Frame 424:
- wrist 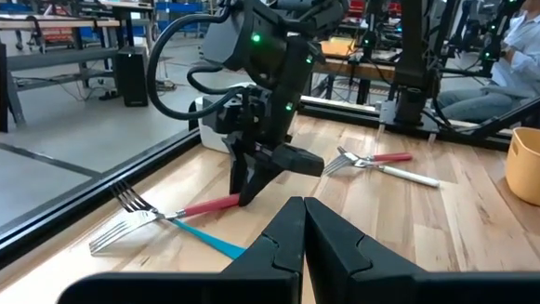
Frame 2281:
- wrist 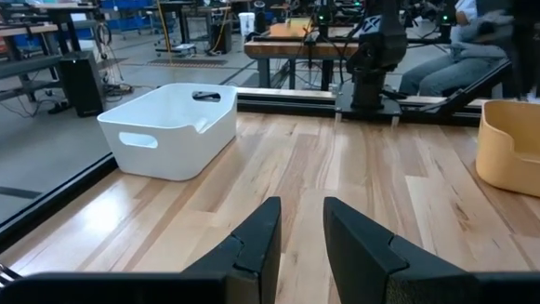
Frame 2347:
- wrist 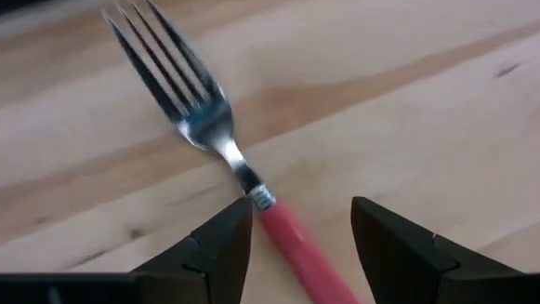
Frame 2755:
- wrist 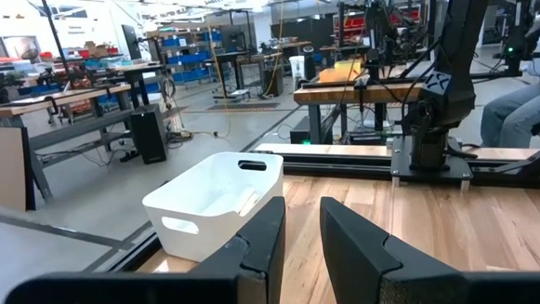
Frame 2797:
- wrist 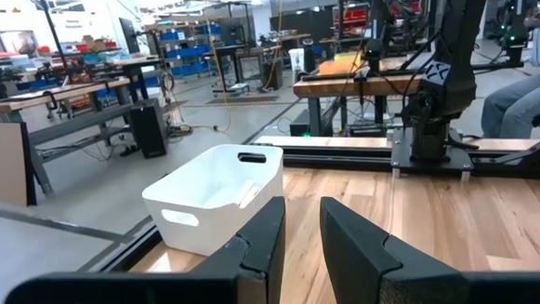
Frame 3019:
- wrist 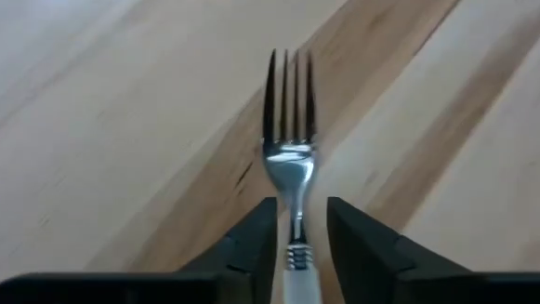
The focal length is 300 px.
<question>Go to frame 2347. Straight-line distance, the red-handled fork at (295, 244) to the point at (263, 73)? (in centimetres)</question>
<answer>8.1</answer>
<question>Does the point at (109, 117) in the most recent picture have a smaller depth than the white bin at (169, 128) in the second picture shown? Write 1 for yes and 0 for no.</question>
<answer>1</answer>
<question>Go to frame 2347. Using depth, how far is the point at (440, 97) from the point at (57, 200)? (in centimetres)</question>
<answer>18.9</answer>
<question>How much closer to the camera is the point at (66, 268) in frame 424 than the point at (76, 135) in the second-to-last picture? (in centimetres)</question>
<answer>334.9</answer>
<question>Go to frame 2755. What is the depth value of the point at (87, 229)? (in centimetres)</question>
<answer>221.9</answer>
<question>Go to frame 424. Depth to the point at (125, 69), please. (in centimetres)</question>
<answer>331.5</answer>
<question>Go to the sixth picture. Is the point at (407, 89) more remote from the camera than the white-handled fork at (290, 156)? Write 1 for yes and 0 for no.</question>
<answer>1</answer>
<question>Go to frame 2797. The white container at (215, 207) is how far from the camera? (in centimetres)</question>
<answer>34.7</answer>
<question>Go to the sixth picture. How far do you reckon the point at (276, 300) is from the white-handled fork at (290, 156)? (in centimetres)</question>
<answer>5.7</answer>
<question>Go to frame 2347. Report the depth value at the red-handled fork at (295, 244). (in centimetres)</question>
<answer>13.5</answer>
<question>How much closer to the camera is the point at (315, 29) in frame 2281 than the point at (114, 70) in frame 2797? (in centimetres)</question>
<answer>179.3</answer>
